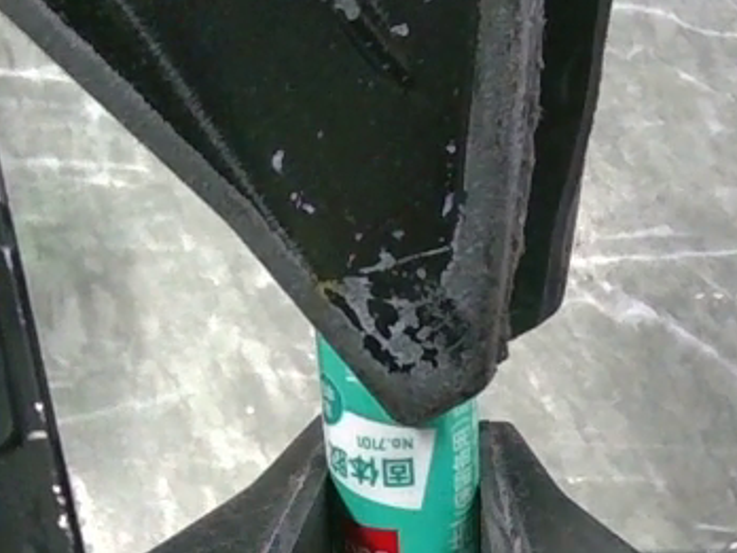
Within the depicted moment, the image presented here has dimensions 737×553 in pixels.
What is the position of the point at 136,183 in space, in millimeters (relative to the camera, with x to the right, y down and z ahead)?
(-109, -44, 452)

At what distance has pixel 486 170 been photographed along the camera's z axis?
84mm

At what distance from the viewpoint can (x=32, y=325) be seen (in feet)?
1.414

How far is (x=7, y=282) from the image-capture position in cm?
43.2

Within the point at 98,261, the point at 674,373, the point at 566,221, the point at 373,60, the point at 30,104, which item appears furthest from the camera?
the point at 30,104

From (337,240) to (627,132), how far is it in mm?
390

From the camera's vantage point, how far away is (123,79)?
0.292 ft

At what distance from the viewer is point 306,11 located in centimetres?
8.6

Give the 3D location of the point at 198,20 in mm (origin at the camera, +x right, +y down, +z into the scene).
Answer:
(-16, -24, 90)

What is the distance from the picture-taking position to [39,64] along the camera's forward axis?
479mm

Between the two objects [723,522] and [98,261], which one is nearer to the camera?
[723,522]

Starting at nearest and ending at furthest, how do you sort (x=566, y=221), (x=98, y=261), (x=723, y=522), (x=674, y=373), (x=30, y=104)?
(x=566, y=221)
(x=723, y=522)
(x=674, y=373)
(x=98, y=261)
(x=30, y=104)

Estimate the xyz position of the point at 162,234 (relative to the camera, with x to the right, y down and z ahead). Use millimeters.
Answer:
(-95, -19, 442)

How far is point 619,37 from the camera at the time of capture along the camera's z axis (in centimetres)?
47.4

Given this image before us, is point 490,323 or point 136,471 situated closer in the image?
point 490,323

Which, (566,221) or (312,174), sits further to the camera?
(566,221)

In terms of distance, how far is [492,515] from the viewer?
0.358ft

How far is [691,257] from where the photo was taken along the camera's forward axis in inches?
16.86

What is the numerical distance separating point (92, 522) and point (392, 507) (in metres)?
0.312

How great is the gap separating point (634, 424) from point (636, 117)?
0.158 meters

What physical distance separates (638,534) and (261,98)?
343mm

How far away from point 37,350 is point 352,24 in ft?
1.233

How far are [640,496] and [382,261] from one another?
0.333m
